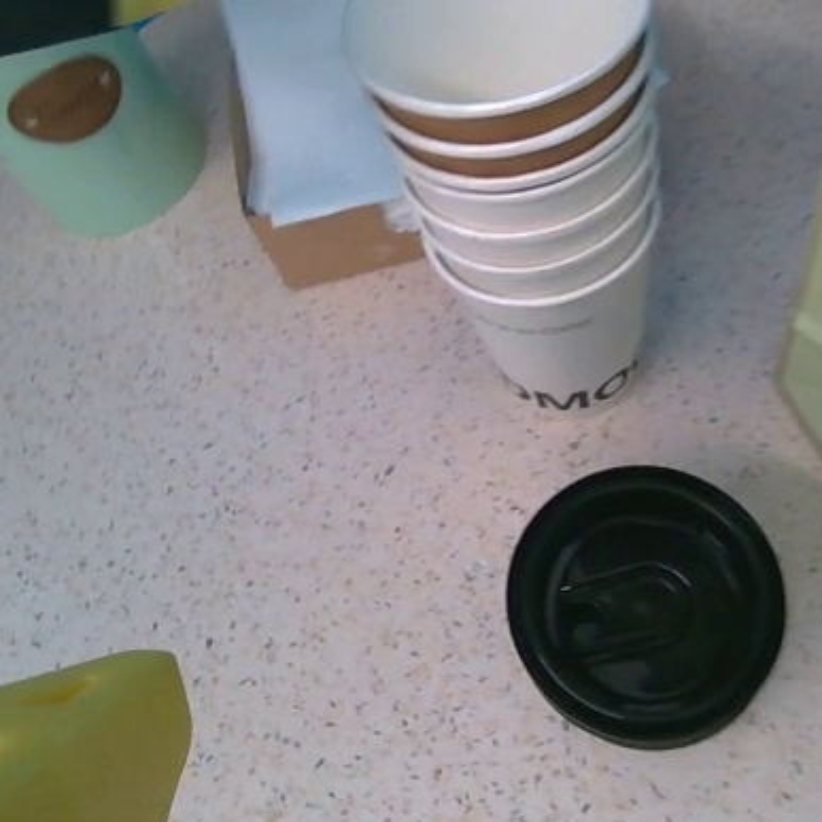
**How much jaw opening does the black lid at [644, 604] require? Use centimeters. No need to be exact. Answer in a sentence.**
The width across the black lid at [644, 604] works out to 9 cm.

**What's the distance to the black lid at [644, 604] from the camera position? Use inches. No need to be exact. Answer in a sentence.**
The black lid at [644, 604] sits 11 in from the camera.

